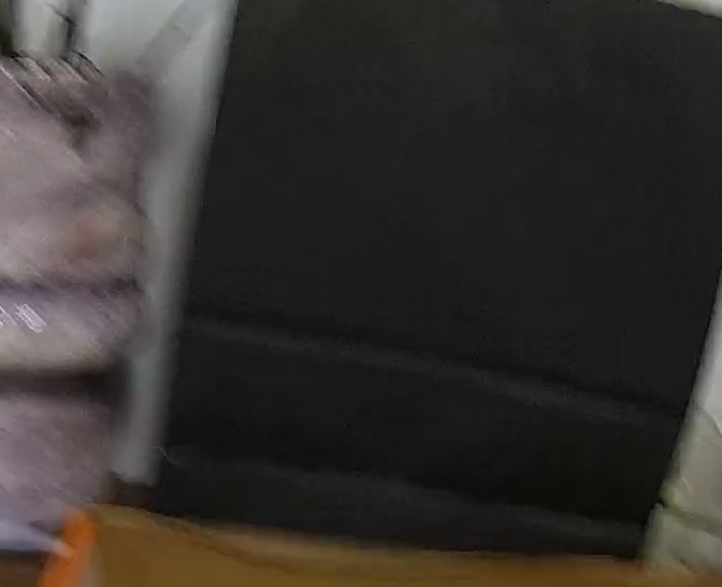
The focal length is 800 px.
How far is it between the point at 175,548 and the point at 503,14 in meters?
0.278

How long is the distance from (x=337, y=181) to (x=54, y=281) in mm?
139

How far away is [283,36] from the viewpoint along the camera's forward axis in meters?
0.350

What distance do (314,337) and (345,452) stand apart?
0.058 metres

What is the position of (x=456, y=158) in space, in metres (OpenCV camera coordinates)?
(0.044, -0.063, 0.365)

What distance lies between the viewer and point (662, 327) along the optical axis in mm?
367

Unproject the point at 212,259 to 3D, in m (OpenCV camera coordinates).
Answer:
(-0.066, -0.016, 0.359)

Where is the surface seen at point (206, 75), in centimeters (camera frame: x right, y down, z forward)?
(-8.4, -12.7, 44.6)

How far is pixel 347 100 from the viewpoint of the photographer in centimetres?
35.8

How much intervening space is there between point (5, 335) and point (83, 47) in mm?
196

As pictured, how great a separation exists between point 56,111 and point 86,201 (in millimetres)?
46

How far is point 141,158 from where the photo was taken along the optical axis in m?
0.385

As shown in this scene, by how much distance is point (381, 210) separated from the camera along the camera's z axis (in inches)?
14.35

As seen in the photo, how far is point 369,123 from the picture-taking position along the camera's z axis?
360mm

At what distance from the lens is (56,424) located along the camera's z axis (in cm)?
38.6

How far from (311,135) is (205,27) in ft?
0.444

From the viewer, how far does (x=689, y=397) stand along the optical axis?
370 millimetres

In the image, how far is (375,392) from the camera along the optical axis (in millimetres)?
374
